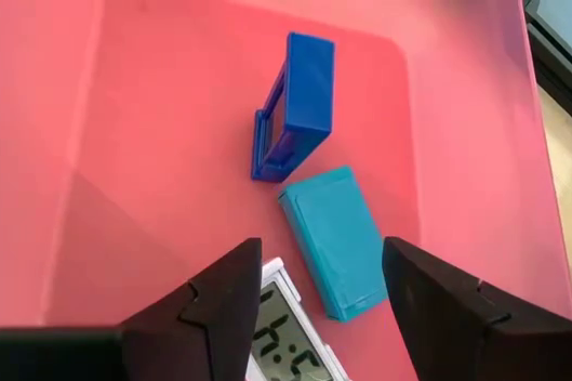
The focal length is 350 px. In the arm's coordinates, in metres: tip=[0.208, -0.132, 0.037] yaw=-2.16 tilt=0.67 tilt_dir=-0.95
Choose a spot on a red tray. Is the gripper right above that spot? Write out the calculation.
Red tray: pixel (112, 162)
Spot straight below the gripper: (283, 263)
Offset right in the image: about -0.076 m
Offset up in the image: about 0.040 m
Image right, in the arm's axes = (cos(yaw), sin(yaw)) = (cos(-2.16), sin(-2.16)) = (-0.556, -0.831)
Image up, in the arm's axes = (-sin(yaw), cos(yaw)) = (0.831, -0.556)
Move = offset right * image right + offset up * image up = -0.076 * (-0.556, -0.831) + 0.040 * (0.831, -0.556) = (0.075, 0.041) m
Target = tip + move = (0.208, -0.132) + (0.075, 0.041) = (0.283, -0.091) m
Length of the move = sqrt(0.075^2 + 0.041^2) = 0.085 m
Lined up (within 0.02 m)? 0.085 >= 0.02, so no
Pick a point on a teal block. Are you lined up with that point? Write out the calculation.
Teal block: pixel (337, 240)
Spot straight below the gripper: (283, 263)
Offset right in the image: about 0.019 m
Offset up in the image: about 0.009 m
Image right, in the arm's axes = (cos(yaw), sin(yaw)) = (cos(-2.16), sin(-2.16)) = (-0.556, -0.831)
Image up, in the arm's axes = (-sin(yaw), cos(yaw)) = (0.831, -0.556)
Move = offset right * image right + offset up * image up = 0.019 * (-0.556, -0.831) + 0.009 * (0.831, -0.556) = (-0.003, -0.021) m
Target = tip + move = (0.208, -0.132) + (-0.003, -0.021) = (0.205, -0.153) m
Length of the move = sqrt((-0.003)^2 + (-0.021)^2) = 0.021 m
Lined up (within 0.02 m)? 0.021 >= 0.02, so no
